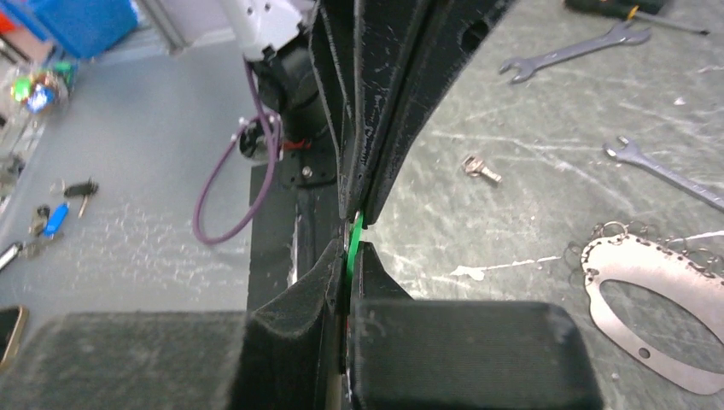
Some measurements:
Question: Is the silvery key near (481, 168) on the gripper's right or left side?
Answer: right

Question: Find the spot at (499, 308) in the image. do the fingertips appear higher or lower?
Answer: higher

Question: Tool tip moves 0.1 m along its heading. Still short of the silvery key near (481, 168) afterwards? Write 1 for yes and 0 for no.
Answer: 1

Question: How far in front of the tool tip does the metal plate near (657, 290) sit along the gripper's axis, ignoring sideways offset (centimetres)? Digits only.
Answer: 8.3

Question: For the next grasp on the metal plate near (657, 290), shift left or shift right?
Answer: right

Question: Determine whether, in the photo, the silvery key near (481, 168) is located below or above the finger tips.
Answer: above

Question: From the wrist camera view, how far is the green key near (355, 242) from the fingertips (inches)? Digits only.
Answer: 0.6

